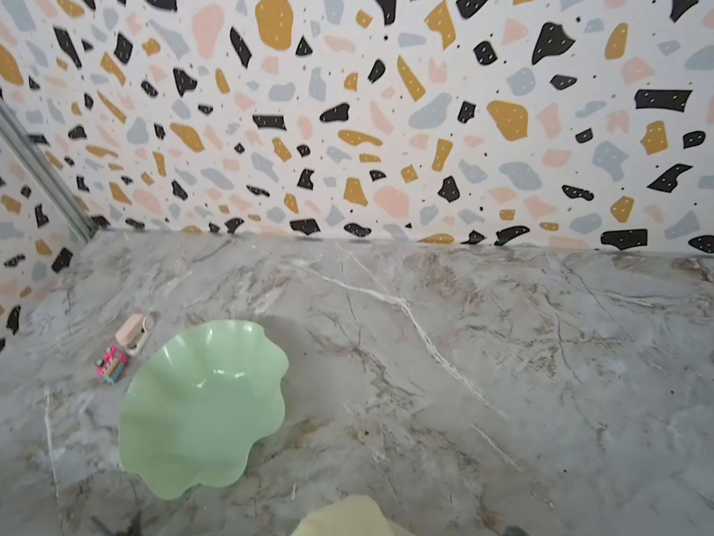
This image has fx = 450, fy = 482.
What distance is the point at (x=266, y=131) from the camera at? approximately 71.0 cm
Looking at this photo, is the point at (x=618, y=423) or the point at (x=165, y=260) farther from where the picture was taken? the point at (x=165, y=260)
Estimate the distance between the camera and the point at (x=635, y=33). approximately 50.6 cm
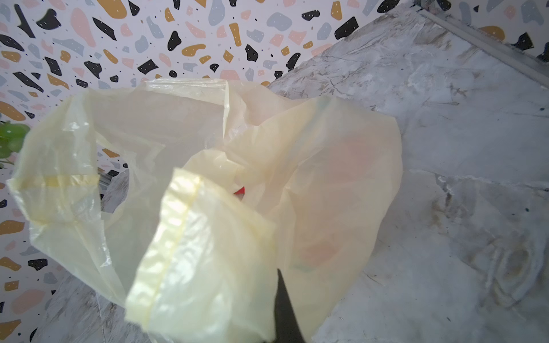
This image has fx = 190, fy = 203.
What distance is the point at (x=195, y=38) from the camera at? approximately 48.9 cm
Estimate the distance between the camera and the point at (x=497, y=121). approximately 23.6 cm
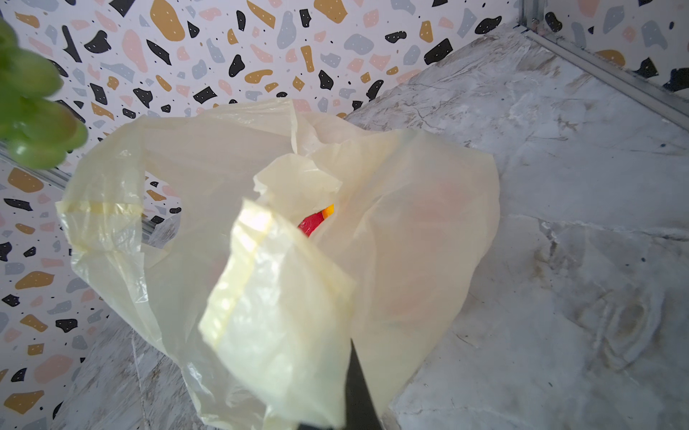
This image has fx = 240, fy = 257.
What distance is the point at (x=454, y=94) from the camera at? approximately 43.4 cm
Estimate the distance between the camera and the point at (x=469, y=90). approximately 41.9 cm
